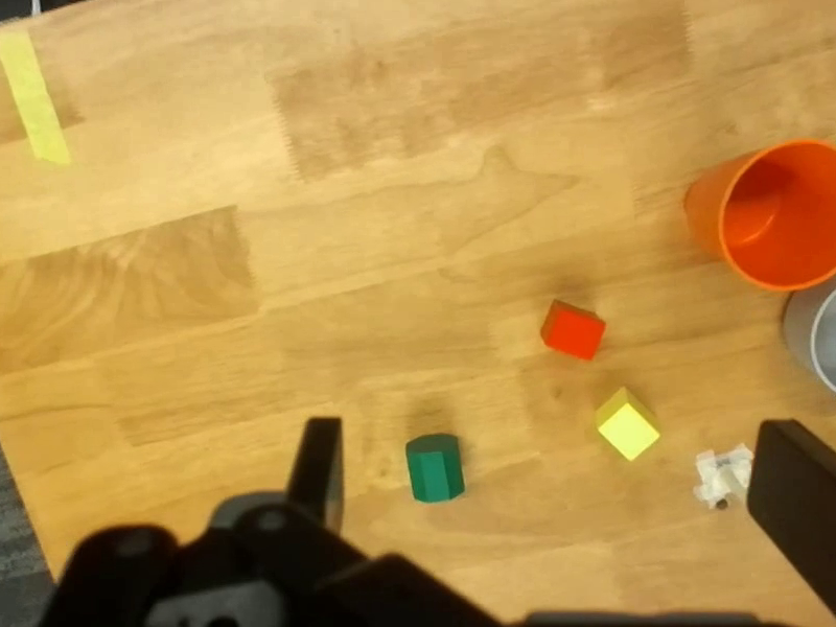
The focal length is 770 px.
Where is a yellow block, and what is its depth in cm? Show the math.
Position in the image: (625, 422)
Opposite edges: (606, 403), (648, 446)
Span in pixels = sqrt((648 - 606)^2 + (446 - 403)^2) = 60 px
Real span: about 4.1 cm
Depth = focal length * real span / span in pixels = 770 * 4.1 / 60 = 52.6 cm
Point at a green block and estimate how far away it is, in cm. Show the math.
Position in the image: (430, 450)
Opposite edges: (429, 435), (440, 500)
Span in pixels = sqrt((440 - 429)^2 + (500 - 435)^2) = 66 px
Real span: about 4.6 cm
Depth = focal length * real span / span in pixels = 770 * 4.6 / 66 = 53.7 cm
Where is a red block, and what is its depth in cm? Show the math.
Position in the image: (574, 328)
Opposite edges: (545, 320), (600, 341)
Span in pixels = sqrt((600 - 545)^2 + (341 - 320)^2) = 59 px
Real span: about 3.8 cm
Depth = focal length * real span / span in pixels = 770 * 3.8 / 59 = 49.6 cm
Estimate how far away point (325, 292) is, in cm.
54.0
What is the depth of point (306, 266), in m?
0.537
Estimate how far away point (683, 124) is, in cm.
50.3
